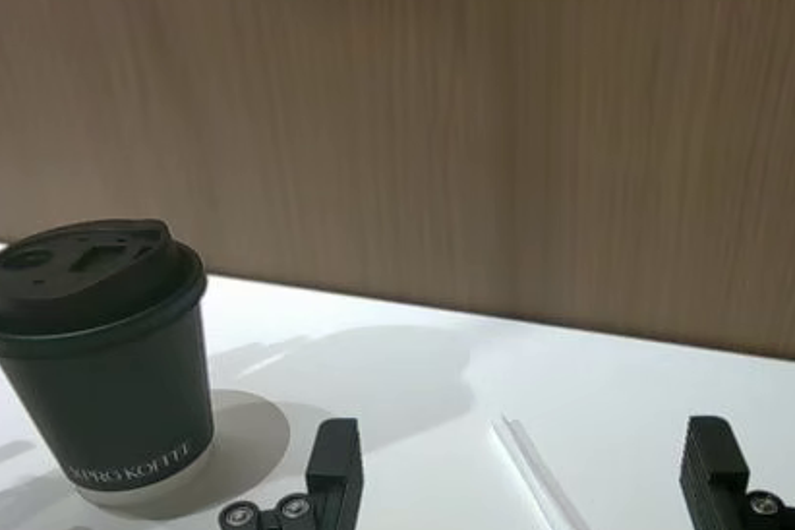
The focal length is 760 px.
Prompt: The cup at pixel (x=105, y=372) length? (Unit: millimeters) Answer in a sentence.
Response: From one end to the other, the cup at pixel (x=105, y=372) is roughly 117 millimeters.

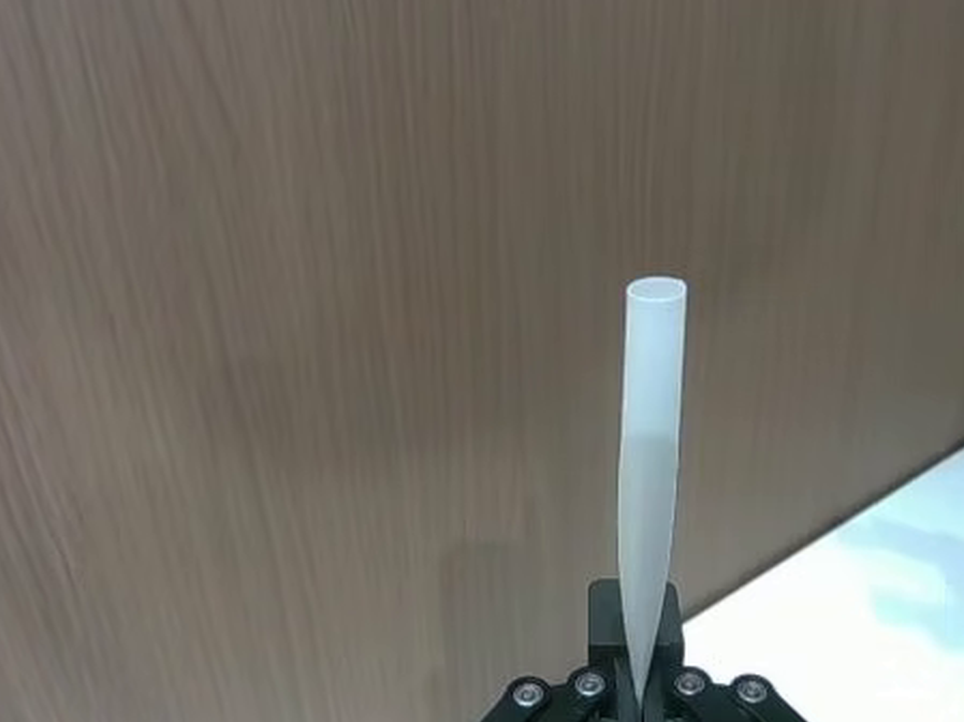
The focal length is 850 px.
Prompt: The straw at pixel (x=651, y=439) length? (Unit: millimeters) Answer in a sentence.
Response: From one end to the other, the straw at pixel (x=651, y=439) is roughly 73 millimeters.

